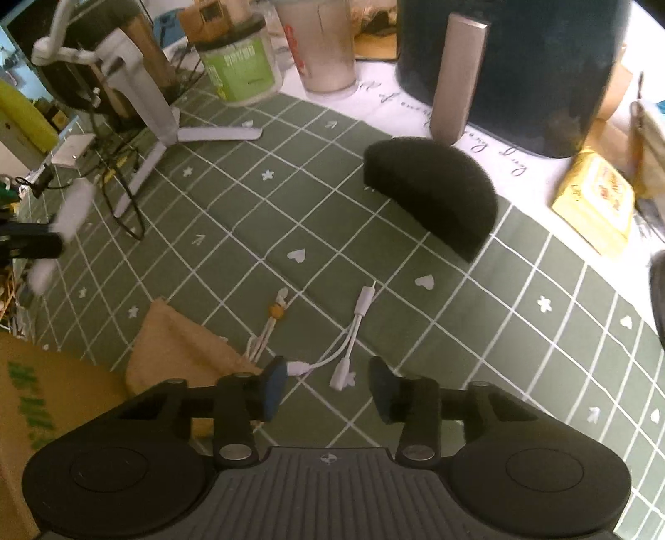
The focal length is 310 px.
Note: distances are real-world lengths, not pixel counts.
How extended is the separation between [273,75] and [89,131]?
0.440m

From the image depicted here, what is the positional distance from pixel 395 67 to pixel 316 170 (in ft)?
0.773

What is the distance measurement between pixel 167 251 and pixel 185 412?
0.257 meters

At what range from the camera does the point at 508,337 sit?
0.696 feet

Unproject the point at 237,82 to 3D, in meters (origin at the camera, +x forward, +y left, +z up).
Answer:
(0.326, 0.118, 0.268)

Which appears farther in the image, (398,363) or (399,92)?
(399,92)

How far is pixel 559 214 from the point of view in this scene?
24.3 centimetres

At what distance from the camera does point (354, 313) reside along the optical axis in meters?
0.236

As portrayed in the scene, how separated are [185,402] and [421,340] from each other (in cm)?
18.2

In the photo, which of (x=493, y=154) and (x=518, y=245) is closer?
(x=518, y=245)

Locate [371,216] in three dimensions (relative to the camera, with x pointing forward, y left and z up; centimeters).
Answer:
(26.8, -3.8, 6.4)

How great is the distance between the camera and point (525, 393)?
0.193 meters

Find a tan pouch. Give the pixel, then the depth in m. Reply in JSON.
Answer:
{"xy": [182, 353], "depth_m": 0.227}

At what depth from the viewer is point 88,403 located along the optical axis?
0.547 feet

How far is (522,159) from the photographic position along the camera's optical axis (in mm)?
273

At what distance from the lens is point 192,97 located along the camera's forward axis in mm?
406

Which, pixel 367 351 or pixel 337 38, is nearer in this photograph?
pixel 367 351

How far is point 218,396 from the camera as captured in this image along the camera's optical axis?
0.080 metres
